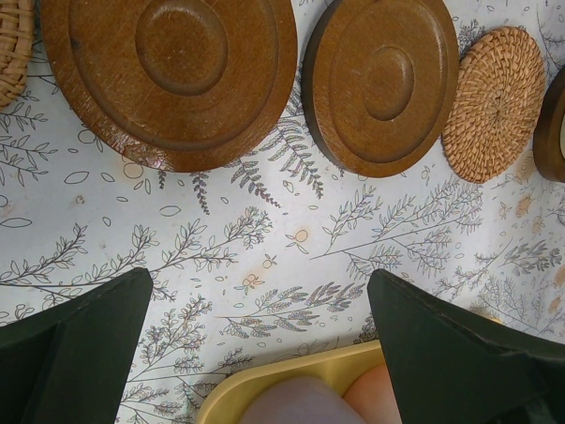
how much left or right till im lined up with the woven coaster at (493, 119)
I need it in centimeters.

That's 16.9 cm right.

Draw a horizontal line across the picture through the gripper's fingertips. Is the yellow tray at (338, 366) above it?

No.

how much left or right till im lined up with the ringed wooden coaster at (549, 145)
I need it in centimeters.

That's 23.7 cm right.

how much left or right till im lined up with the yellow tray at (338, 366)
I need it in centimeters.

That's 5.8 cm right.

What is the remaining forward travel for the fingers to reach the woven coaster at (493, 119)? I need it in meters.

Roughly 0.149 m.

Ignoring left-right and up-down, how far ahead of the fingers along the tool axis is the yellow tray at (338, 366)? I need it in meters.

Around 0.016 m forward.

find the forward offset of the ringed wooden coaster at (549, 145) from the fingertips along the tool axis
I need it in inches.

It's 6.4 in.

